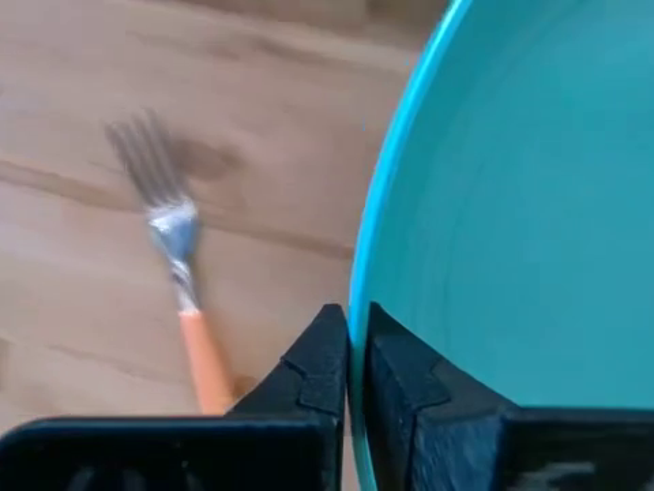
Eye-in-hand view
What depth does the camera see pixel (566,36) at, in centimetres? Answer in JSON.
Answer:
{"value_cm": 11.8}
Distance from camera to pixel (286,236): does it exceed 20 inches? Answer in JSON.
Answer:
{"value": false}
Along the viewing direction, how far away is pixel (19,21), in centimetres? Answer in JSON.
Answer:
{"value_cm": 20.3}
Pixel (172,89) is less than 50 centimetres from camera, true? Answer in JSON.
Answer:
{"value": true}
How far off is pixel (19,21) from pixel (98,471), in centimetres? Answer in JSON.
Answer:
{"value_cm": 24.6}
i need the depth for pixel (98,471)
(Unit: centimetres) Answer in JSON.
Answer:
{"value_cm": 3.5}
